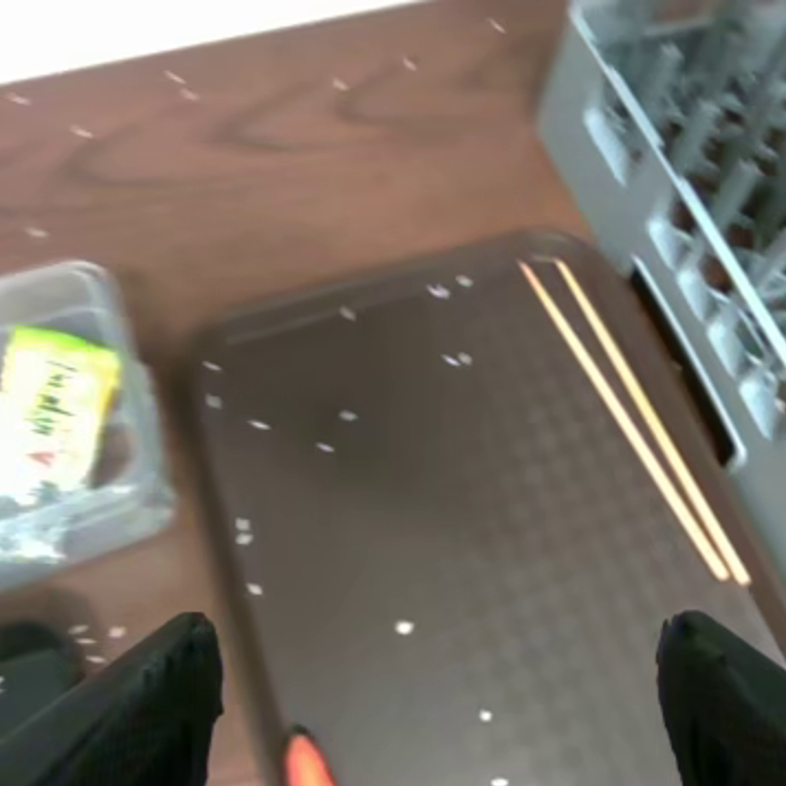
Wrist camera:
I'm aiming for the chopstick at (542, 296): left or right from here?
right
Distance the end effector must still advance to come level with the chopstick at (542, 296), in cm?
40
